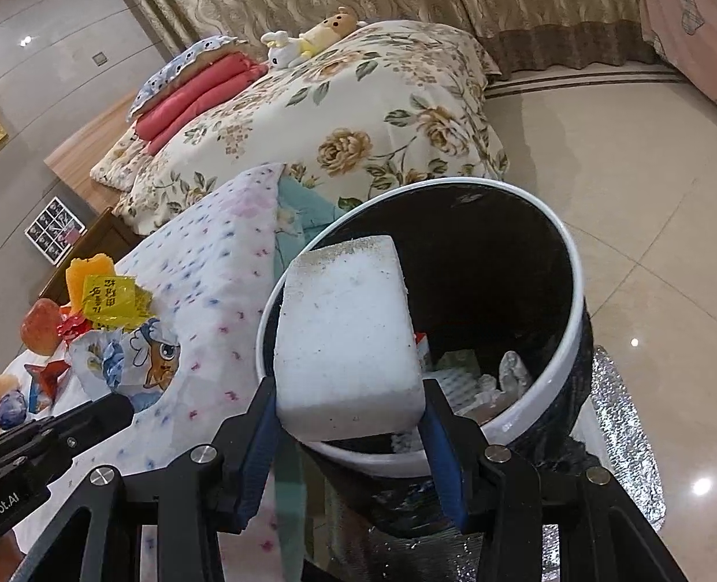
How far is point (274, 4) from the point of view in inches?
57.63

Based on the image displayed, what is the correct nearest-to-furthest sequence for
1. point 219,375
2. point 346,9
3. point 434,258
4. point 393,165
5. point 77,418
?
1. point 77,418
2. point 219,375
3. point 434,258
4. point 393,165
5. point 346,9

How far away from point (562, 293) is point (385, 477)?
12.9cm

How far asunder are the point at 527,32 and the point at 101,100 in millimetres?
2341

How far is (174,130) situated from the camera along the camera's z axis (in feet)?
3.94

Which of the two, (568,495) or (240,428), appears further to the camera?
(240,428)

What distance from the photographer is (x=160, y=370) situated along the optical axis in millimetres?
168

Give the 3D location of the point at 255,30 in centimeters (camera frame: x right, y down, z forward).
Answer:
(-57.7, -150.6, 158.1)

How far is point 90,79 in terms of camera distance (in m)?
1.35

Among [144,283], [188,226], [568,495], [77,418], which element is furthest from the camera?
[188,226]

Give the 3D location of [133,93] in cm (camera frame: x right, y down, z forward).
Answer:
(-134.0, -119.8, 158.2)

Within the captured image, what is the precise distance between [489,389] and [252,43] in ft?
7.19

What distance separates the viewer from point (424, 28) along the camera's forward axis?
102.7 centimetres

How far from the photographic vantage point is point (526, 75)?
140.8 centimetres

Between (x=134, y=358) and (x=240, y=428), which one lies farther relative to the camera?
(x=134, y=358)

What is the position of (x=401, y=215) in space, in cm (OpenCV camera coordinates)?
(3.3, -5.8, 26.9)

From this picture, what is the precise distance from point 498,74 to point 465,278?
1.53 metres

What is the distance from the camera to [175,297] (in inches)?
11.01

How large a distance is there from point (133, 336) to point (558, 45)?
202.9cm

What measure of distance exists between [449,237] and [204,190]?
3.472 ft

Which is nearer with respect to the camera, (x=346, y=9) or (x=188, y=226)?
(x=188, y=226)

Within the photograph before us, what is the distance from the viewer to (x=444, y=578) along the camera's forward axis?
0.27 metres

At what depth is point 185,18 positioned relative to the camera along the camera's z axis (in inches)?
61.29
